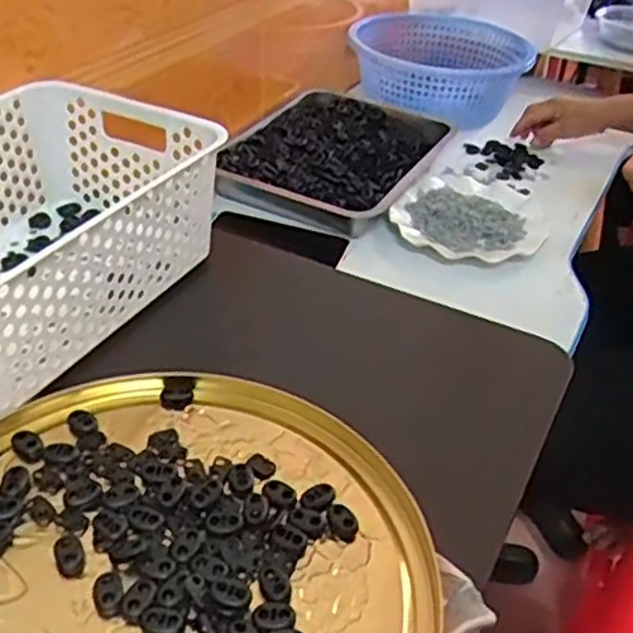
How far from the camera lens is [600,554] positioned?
1.180m

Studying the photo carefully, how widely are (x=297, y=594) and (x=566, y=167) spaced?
862 millimetres

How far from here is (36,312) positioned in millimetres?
485

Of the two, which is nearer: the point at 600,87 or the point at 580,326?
the point at 580,326

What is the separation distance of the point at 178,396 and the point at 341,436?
0.113 m

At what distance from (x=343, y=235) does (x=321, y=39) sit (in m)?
0.424

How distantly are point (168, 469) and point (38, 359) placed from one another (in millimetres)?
116

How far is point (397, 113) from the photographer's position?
1141 millimetres

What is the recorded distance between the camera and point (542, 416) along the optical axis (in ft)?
2.056

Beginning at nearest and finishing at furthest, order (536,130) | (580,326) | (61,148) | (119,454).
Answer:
(119,454) → (61,148) → (580,326) → (536,130)

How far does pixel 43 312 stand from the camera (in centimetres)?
49.2

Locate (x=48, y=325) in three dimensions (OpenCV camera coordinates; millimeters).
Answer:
(-172, 6, 500)

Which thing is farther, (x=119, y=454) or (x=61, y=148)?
(x=61, y=148)

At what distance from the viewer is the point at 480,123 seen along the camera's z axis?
118.3cm

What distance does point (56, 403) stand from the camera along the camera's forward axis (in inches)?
19.96

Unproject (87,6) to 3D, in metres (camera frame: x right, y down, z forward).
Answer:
(-0.225, -0.305, 0.757)

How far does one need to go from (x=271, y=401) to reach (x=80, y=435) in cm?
12.1

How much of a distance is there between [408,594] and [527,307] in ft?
1.663

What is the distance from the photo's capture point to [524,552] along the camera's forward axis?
131.5 centimetres

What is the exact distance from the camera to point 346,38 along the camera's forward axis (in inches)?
45.98

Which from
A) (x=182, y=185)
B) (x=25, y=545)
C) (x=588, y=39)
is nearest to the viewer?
(x=25, y=545)

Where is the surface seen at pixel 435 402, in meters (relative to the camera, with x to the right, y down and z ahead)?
(0.103, 0.074, 0.676)
